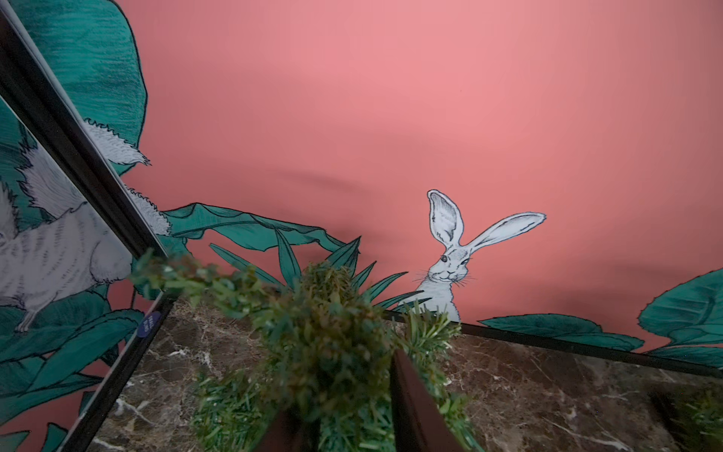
How far does pixel (60, 34) lie from the point of view of this shot, in millimetres? Number only. Answer: 247
What's the depth to pixel (209, 226), in millimetres? Number only. Answer: 420
distance camera pixel (604, 236)
(Unit: millimetres) Number only. Answer: 354
How far away from the viewer does pixel (473, 197) sit, in millimetres? Number only. Answer: 334
What's the distance between pixel (209, 226) and pixel (604, 236), in millimetres? Number only. Answer: 595
How far is pixel (557, 203) from me, looking through this camera, in millimetres? Number only. Answer: 328
What's the camera's distance to pixel (637, 281), in millimetres? Number only. Answer: 407
